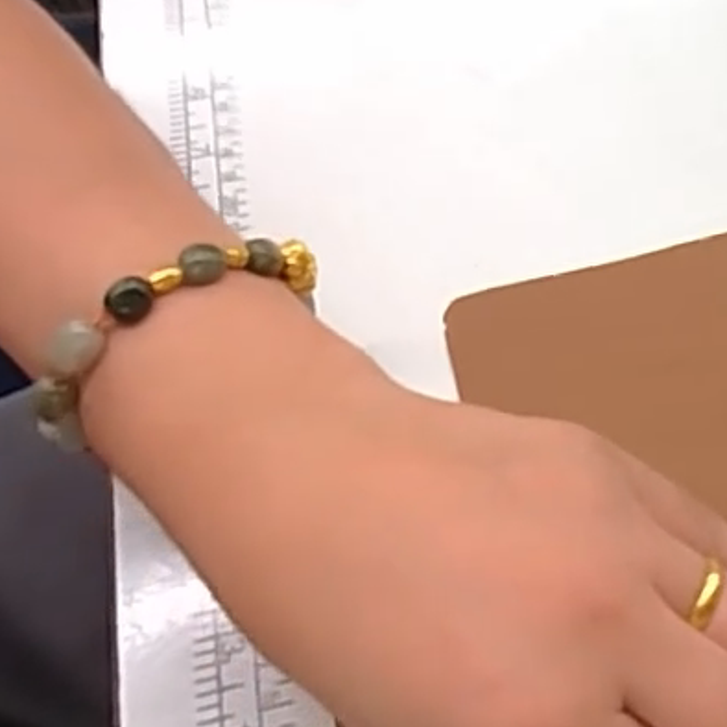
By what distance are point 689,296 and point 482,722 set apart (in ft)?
0.479

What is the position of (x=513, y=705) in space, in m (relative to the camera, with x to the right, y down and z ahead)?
(0.028, 0.061, 0.194)

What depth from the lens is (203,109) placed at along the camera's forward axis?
1.162ft

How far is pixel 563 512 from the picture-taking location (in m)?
0.210

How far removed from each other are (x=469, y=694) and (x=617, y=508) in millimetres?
47

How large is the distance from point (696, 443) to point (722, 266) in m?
0.055

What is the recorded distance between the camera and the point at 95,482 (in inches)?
18.25

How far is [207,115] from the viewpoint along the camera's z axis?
1.154 ft

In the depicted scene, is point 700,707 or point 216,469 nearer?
point 700,707

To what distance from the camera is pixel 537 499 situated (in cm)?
21.3

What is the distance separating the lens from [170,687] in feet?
0.906

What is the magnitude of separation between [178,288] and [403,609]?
9.0 centimetres

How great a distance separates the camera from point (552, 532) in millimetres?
207

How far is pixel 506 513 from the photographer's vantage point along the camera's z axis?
0.696 feet

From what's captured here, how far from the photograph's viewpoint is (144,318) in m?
0.243

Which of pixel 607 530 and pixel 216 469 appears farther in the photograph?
pixel 216 469

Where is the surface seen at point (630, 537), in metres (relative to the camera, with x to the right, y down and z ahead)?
(0.055, 0.035, 0.210)

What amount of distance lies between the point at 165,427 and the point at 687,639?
11.8cm

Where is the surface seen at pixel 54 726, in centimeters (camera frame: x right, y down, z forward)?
(-10.7, 12.7, 41.4)

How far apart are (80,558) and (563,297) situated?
24.0cm
